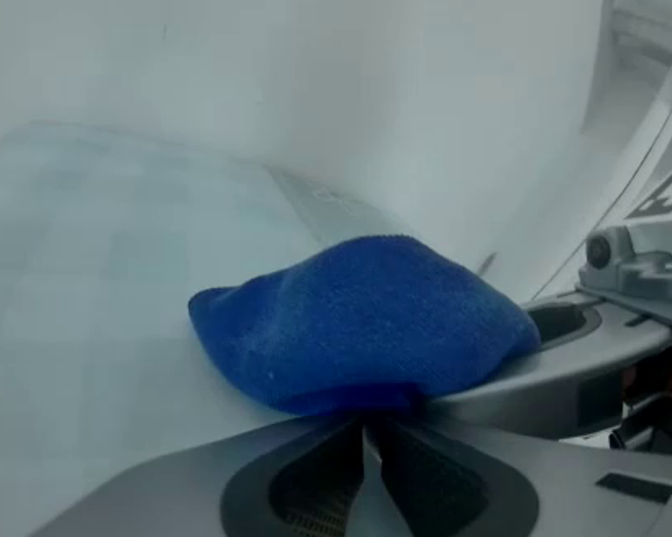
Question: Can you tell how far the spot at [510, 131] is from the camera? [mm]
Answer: It's about 627 mm away.

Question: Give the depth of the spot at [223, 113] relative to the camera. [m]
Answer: Approximately 0.376 m.

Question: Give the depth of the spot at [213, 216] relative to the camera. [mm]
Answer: Approximately 231 mm.

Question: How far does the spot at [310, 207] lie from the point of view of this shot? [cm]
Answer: About 37.7 cm.

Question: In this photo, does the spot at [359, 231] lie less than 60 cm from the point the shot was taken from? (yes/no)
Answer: yes

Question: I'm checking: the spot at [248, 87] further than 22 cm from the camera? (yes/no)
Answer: yes

